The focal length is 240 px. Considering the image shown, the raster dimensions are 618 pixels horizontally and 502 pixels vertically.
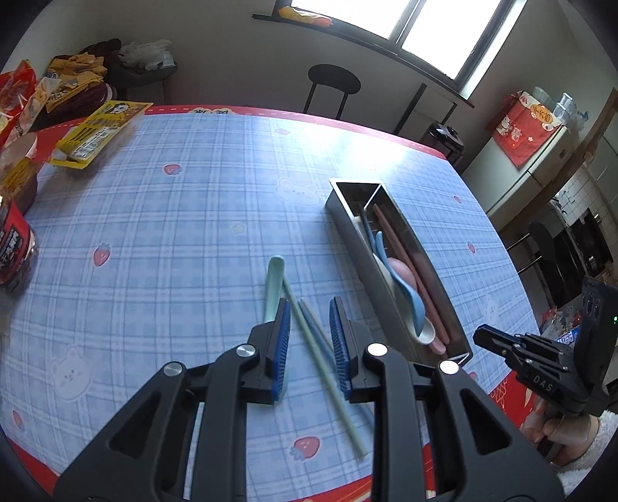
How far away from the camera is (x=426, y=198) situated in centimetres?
45.1

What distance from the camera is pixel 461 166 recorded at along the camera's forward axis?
1745 millimetres

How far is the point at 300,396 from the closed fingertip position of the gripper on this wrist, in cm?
11.9

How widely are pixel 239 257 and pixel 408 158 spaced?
49.2cm

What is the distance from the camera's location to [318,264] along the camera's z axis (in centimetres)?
27.9

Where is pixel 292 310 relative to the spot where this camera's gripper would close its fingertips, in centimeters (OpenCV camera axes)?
(-1.7, 2.9, 10.8)

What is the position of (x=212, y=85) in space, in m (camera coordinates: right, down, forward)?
(-0.466, -0.782, 0.881)

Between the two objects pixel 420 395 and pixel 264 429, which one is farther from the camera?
pixel 264 429

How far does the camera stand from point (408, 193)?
0.436m

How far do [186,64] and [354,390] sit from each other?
125.7 centimetres

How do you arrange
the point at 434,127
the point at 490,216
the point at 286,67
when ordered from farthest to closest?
1. the point at 490,216
2. the point at 434,127
3. the point at 286,67

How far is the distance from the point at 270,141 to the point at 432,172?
0.419 meters

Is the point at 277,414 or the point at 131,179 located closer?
the point at 277,414

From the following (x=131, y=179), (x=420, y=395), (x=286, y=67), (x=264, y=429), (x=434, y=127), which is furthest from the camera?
(x=434, y=127)

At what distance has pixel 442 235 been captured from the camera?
398 mm

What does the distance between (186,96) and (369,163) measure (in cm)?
101.8

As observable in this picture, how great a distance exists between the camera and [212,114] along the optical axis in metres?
0.396

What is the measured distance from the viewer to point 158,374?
6.0cm

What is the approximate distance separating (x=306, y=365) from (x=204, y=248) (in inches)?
6.40

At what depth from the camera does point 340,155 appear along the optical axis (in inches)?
16.94

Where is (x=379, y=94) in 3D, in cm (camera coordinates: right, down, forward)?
(40.9, -89.7, 114.0)

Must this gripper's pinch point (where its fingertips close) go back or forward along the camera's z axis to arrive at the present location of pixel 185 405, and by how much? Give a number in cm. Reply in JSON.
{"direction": "back", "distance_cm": 7.4}

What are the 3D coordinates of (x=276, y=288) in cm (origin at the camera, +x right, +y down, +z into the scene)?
(-3.3, 4.1, 23.8)

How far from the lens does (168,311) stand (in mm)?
195

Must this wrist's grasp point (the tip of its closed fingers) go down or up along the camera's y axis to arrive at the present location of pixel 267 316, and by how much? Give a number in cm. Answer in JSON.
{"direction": "down", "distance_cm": 3.1}

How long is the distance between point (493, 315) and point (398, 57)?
4.325 ft

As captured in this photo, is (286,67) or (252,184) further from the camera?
(286,67)
